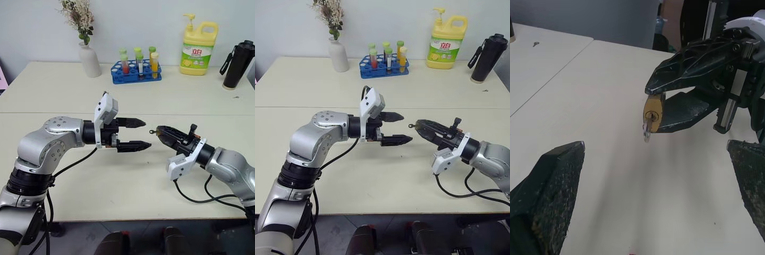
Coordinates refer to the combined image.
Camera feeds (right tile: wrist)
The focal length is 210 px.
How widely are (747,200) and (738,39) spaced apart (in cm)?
10.9

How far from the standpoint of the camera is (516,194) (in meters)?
0.060

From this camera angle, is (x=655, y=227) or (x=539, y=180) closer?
(x=539, y=180)

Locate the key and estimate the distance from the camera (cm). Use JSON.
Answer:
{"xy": [646, 132], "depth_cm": 12.2}

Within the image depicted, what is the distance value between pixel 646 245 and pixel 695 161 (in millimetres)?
130

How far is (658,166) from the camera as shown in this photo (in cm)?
27.5

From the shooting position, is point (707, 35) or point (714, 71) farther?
point (707, 35)

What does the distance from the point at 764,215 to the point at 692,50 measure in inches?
3.70

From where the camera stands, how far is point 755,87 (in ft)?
0.436

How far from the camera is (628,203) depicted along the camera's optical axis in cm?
23.4

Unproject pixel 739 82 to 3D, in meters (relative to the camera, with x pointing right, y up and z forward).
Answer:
(0.068, 0.029, 0.137)

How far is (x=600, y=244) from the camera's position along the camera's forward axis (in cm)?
20.0

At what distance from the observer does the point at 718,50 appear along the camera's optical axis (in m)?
0.124

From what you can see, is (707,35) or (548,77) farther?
(548,77)

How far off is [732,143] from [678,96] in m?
0.063

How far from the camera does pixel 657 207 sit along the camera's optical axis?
0.233 metres

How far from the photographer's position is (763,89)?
14.6 cm

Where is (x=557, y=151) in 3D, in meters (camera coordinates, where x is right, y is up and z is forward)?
(-0.031, -0.009, 0.081)
